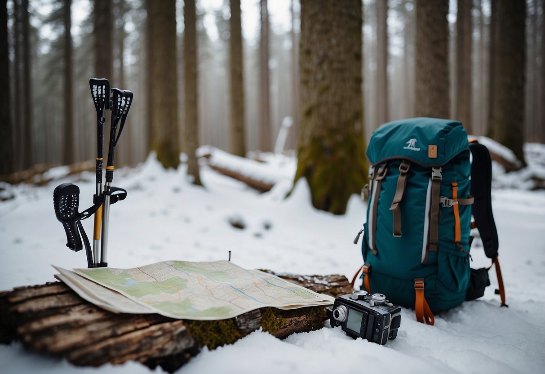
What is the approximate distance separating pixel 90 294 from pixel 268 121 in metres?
14.2

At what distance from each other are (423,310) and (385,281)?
302mm

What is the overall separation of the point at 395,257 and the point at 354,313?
0.66 metres

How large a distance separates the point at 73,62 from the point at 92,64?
2433 mm

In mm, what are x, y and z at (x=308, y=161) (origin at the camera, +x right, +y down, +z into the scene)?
(586, -416, 5305)

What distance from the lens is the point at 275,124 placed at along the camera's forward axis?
43.1 m

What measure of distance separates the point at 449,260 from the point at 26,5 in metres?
20.0

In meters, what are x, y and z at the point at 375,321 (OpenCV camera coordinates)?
(0.55, 0.71, 1.74)

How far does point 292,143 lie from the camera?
77.8ft

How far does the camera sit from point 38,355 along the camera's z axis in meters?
1.28

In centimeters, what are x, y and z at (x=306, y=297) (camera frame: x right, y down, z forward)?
(21, 67, 200)

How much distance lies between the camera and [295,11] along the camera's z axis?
19438 mm

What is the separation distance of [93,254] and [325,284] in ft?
5.22

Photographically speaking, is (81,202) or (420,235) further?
(81,202)

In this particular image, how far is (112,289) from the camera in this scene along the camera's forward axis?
5.44 feet

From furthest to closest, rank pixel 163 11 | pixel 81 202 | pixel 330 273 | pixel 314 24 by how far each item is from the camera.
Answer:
1. pixel 163 11
2. pixel 81 202
3. pixel 314 24
4. pixel 330 273

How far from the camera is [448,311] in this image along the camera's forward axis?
2.46 meters

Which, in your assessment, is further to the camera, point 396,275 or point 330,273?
point 330,273

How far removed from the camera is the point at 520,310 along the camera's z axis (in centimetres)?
258

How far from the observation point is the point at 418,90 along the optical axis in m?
5.62

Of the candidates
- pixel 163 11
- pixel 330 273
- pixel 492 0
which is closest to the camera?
pixel 330 273

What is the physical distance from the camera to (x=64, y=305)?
1470mm

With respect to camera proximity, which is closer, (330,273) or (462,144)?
(462,144)
